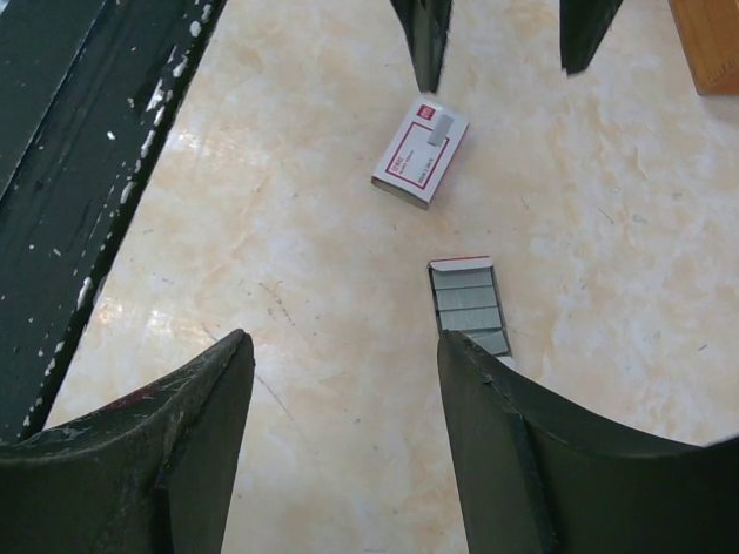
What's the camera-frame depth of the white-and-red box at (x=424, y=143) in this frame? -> 32.7cm.
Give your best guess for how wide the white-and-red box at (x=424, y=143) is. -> 3.9cm.
